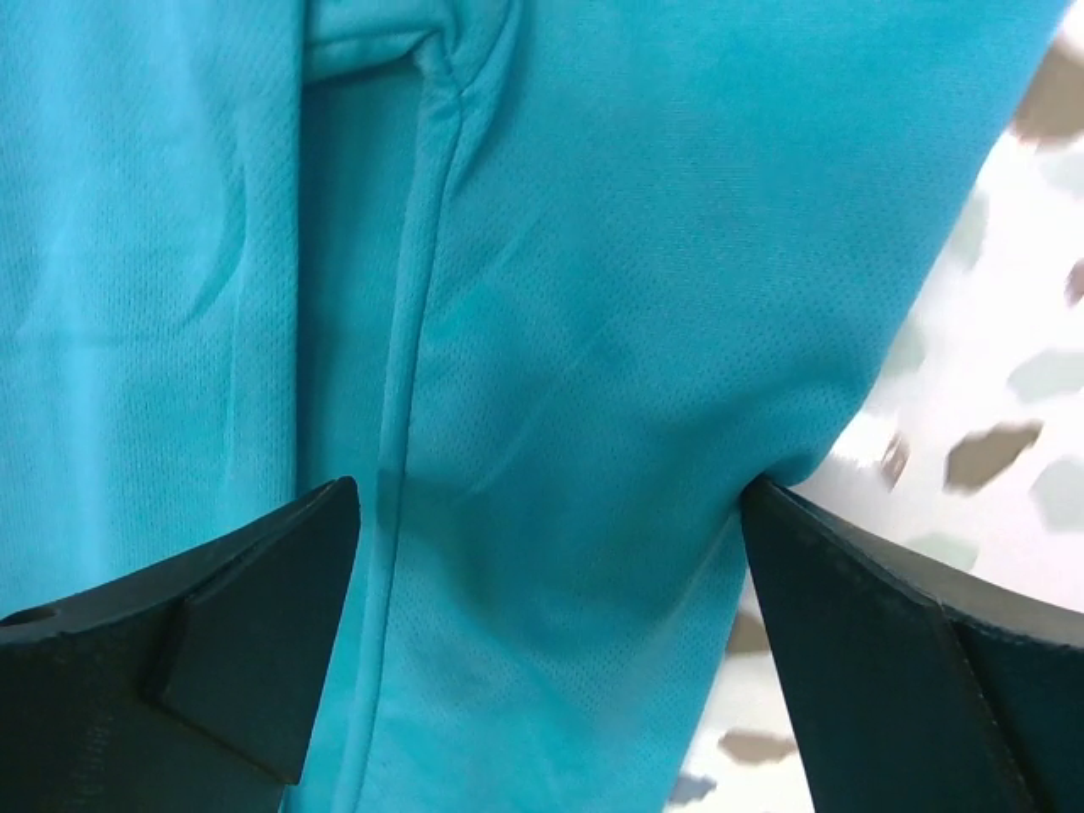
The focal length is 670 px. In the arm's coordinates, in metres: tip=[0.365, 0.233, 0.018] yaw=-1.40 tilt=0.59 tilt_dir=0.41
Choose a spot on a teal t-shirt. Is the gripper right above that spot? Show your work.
Teal t-shirt: at (551, 270)
Spot straight below the gripper: (549, 495)
Error right in the image ≈ 0.000 m
Error up in the image ≈ 0.050 m
Image right, in the arm's axes = (cos(yaw), sin(yaw)) = (cos(-1.40), sin(-1.40)) = (0.170, -0.985)
Image up, in the arm's axes = (-sin(yaw), cos(yaw)) = (0.985, 0.170)
Move = error right × image right + error up × image up = 0.000 × (0.170, -0.985) + 0.050 × (0.985, 0.170) = (0.049, 0.009) m
Target = tip + move = (0.365, 0.233) + (0.049, 0.009) = (0.414, 0.242) m
Length of the move = √(0.049² + 0.009²) = 0.050 m
Lined up (within 0.02 m)? 0.050 ≥ 0.02, so no
